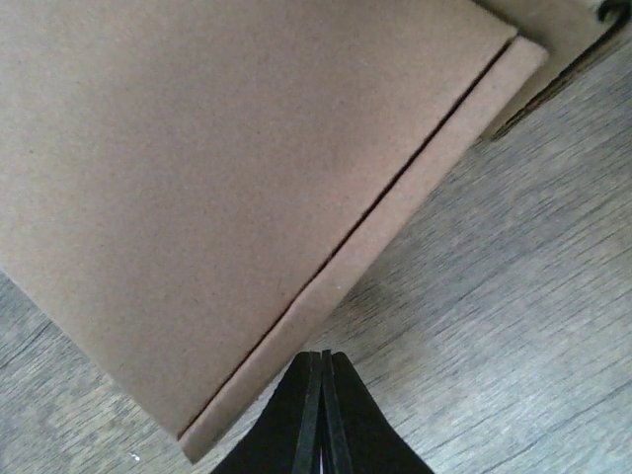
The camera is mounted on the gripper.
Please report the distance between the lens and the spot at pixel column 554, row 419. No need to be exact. From the lens, the spot at pixel column 554, row 419 is about 107 mm away.
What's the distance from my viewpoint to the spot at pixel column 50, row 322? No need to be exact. Looking through the camera, the spot at pixel column 50, row 322 is about 131 mm away.
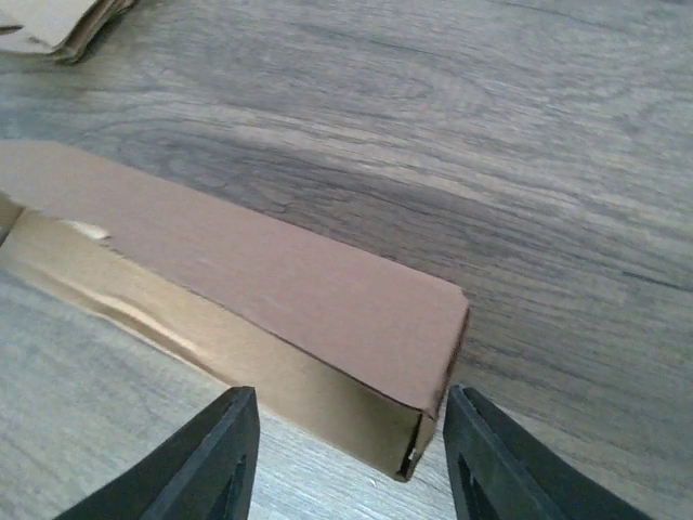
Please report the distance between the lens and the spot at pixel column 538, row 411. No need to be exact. From the lens, the spot at pixel column 538, row 411 is about 190 mm away.
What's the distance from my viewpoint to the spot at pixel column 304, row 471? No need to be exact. Looking through the camera, the spot at pixel column 304, row 471 is about 206 mm away.
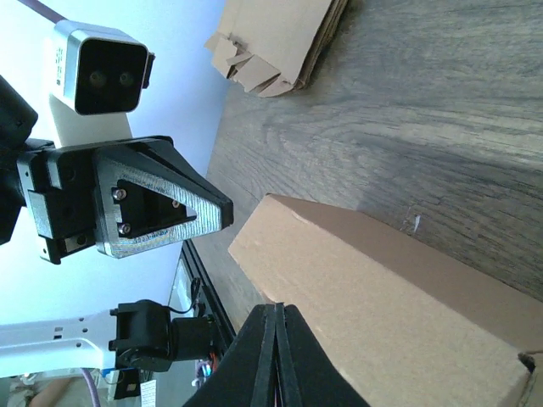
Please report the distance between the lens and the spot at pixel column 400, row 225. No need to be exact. From the lens, the spot at pixel column 400, row 225 is about 244 mm away.
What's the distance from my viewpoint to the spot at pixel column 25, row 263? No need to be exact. Looking through the camera, the spot at pixel column 25, row 263 is about 661 mm away.
